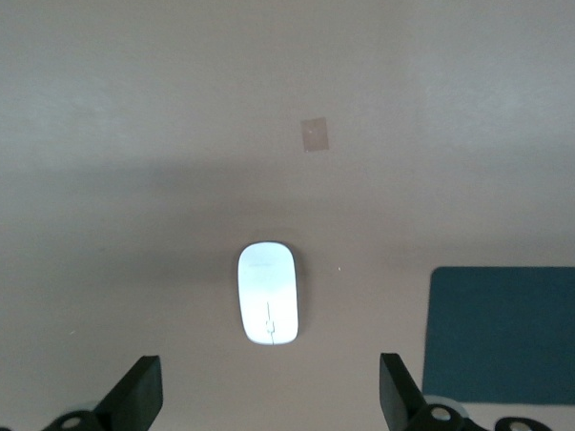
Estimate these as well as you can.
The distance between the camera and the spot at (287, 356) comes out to 40.5 centimeters.
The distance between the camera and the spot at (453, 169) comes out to 34.9 centimeters.
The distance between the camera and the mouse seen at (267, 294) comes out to 37.4 centimeters.
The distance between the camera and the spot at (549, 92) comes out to 32.8 centimeters.
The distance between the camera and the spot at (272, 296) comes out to 37.4 centimeters.
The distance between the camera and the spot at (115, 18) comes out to 34.2 centimeters.
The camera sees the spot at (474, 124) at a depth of 33.9 centimeters.
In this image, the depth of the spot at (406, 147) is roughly 34.8 centimeters.
